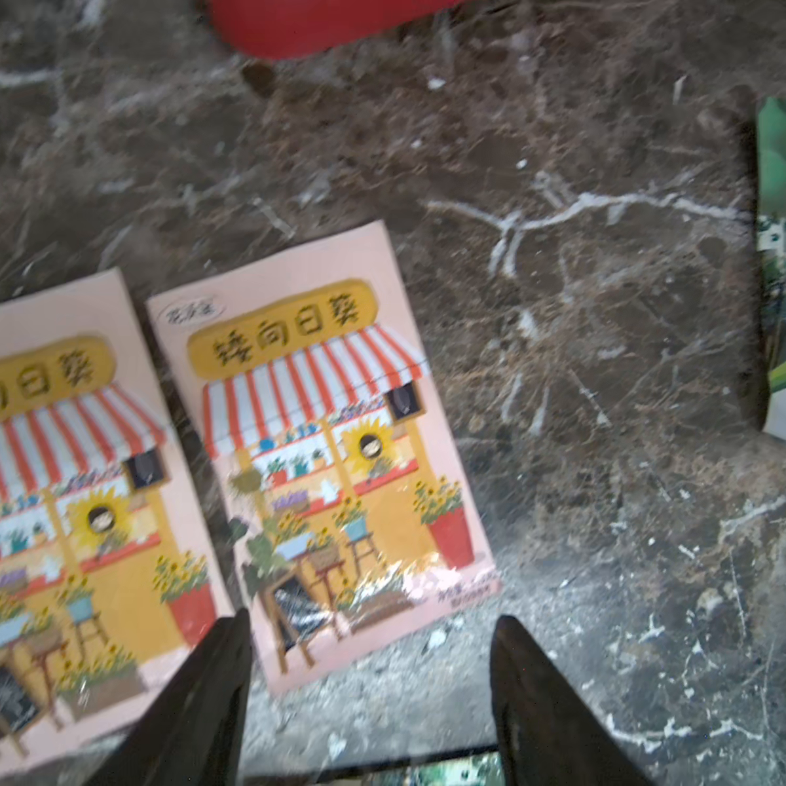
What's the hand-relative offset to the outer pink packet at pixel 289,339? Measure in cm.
3.4cm left, then 1.8cm up, then 12.8cm forward.
